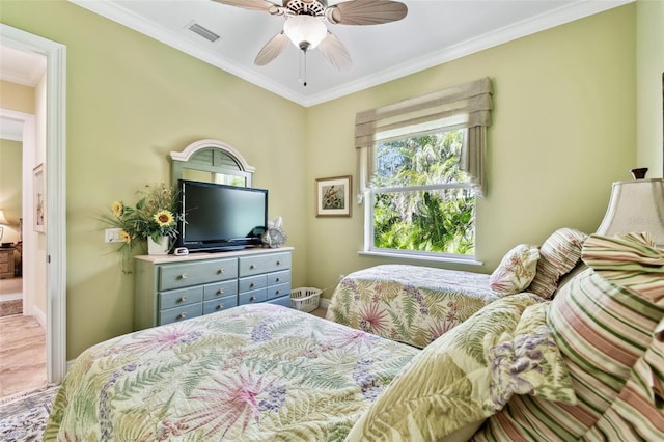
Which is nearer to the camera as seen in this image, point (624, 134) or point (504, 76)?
point (624, 134)

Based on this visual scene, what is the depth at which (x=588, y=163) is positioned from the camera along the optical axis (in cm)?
238

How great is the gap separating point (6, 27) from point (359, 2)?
2.39m

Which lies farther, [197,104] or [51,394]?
[197,104]

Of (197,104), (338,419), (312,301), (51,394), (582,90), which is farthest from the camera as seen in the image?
(312,301)

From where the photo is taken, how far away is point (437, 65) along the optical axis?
10.2ft

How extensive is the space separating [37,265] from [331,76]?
4.30 meters

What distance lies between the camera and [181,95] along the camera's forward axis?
9.37 feet

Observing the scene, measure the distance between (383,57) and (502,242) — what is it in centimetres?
233

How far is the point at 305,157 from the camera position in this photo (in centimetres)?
427

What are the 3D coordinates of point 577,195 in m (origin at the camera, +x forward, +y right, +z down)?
(2.42, 2.11, -0.22)

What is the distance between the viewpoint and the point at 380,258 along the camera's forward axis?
356 centimetres

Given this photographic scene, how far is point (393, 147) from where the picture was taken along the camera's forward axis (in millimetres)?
3525

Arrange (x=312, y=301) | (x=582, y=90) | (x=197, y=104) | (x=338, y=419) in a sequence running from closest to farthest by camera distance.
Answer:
(x=338, y=419)
(x=582, y=90)
(x=197, y=104)
(x=312, y=301)

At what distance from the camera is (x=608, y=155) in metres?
2.30

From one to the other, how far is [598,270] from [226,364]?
1134 millimetres

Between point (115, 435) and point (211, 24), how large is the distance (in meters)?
3.05

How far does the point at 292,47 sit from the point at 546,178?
2.78m

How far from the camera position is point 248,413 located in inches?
31.4

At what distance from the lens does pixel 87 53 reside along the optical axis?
2.28 m

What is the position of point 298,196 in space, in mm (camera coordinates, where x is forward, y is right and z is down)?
(4137, -495, -358)

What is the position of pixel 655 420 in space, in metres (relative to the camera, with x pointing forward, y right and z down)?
(0.42, 0.48, 0.30)
